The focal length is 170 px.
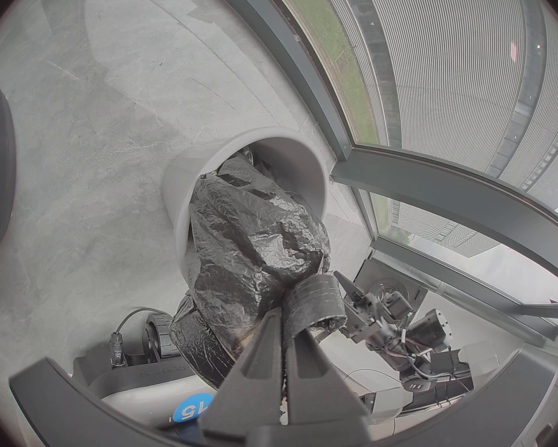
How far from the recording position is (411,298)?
4.646 ft

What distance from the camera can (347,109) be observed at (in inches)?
18.90

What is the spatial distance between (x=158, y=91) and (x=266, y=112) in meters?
0.25

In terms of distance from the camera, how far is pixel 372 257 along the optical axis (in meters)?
1.82

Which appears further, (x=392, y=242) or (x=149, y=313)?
(x=392, y=242)

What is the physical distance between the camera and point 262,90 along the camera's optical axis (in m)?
0.34

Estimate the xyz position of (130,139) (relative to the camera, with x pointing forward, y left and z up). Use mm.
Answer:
(217, 254, 144)

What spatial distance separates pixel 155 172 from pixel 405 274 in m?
2.14

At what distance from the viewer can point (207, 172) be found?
0.371 feet

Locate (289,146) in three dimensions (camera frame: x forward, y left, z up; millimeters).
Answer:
(186, -12, 89)

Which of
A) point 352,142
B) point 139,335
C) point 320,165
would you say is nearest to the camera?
point 320,165

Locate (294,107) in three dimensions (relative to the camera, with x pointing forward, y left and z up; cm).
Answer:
(42.0, -4.2, 32.3)

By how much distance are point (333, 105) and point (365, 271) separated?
1814 millimetres

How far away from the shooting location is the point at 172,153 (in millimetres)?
279

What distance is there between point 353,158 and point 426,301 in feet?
5.92

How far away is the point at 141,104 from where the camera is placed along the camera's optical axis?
20.3 centimetres

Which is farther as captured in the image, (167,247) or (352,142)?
(352,142)

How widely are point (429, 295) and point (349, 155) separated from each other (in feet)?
5.90

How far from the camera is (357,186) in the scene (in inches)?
24.67

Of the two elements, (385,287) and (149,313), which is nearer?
(149,313)

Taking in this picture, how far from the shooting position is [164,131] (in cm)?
25.2

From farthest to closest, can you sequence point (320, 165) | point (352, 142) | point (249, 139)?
1. point (352, 142)
2. point (320, 165)
3. point (249, 139)

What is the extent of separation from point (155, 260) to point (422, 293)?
2.15 meters
